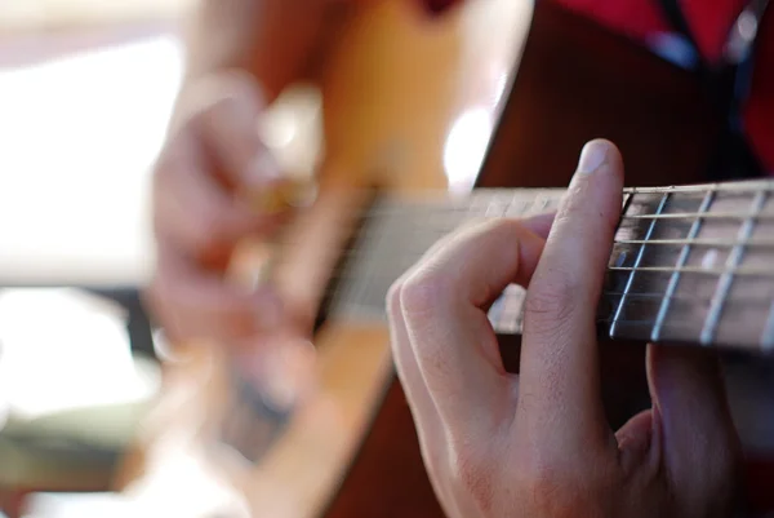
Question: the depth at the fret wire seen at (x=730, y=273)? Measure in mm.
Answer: 349 mm

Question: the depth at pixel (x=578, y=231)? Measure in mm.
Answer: 383 mm

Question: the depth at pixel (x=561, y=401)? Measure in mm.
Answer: 378 mm

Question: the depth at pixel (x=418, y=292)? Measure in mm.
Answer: 406 mm

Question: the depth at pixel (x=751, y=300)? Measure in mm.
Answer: 338 mm

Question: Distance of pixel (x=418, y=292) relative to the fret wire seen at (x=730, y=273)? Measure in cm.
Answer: 10.5 cm

